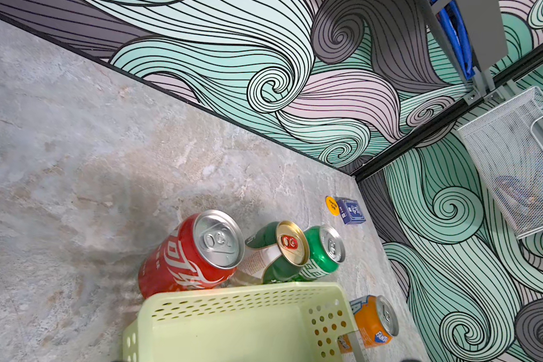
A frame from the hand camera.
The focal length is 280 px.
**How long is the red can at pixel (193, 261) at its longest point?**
I'd put the red can at pixel (193, 261) at 10 centimetres.

